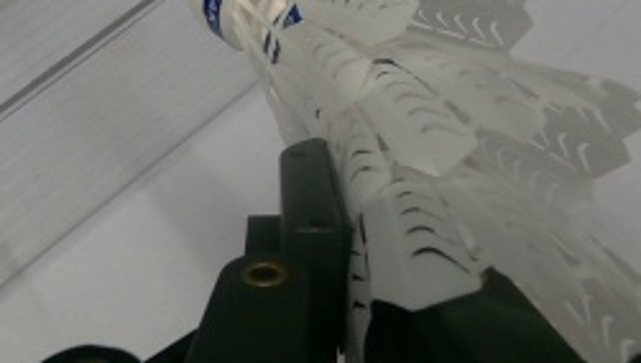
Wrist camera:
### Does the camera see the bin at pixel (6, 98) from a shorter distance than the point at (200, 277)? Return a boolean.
False

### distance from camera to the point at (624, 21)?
Somewhere near 24.1 cm.

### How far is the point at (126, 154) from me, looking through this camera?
23.8 cm or so.

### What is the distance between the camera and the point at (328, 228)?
7.9 cm, roughly.

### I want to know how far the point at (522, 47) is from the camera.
Around 24.1 cm.

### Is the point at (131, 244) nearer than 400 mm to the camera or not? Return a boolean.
True

